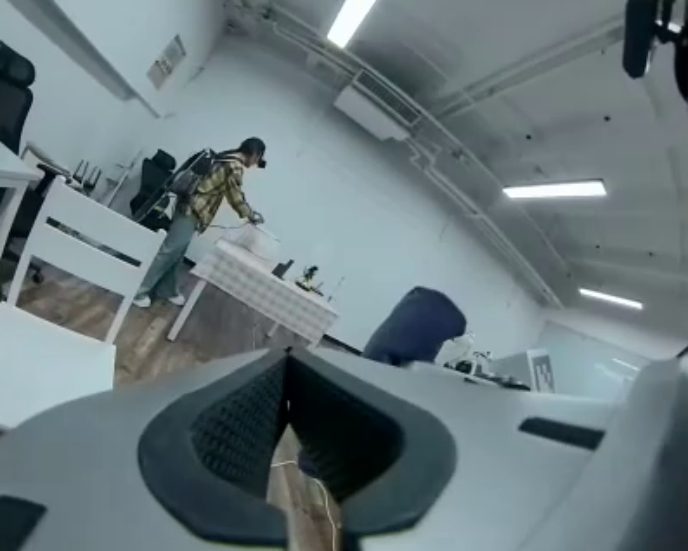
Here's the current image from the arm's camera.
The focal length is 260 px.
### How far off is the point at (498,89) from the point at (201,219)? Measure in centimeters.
297.3 cm.

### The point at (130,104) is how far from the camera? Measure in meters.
1.694 m.

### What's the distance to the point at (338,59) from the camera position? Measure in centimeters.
232.7 cm.

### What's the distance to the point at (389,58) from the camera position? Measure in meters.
2.303 m.

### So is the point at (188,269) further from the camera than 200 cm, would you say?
Yes.

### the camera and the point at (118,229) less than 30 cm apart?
No.

